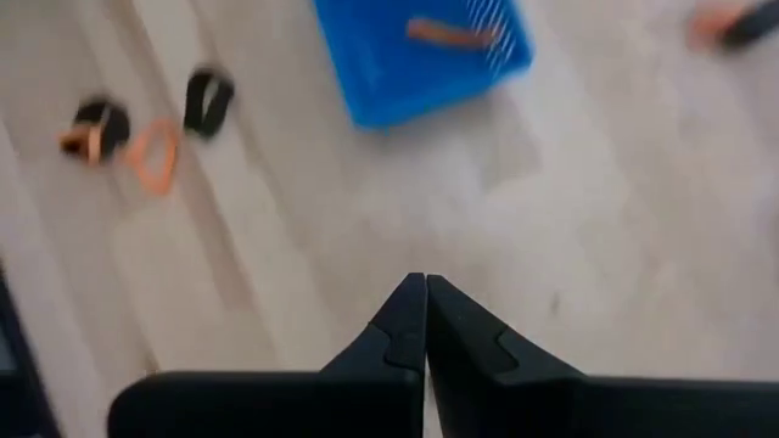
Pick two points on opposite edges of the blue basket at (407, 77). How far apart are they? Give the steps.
True size ≈ 11.5 cm
Opposite edges: (335, 63), (530, 63)
Size in pixels = 530 - 335 = 195 px
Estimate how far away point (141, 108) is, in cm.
31.1
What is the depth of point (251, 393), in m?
0.035
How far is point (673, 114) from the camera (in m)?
0.277
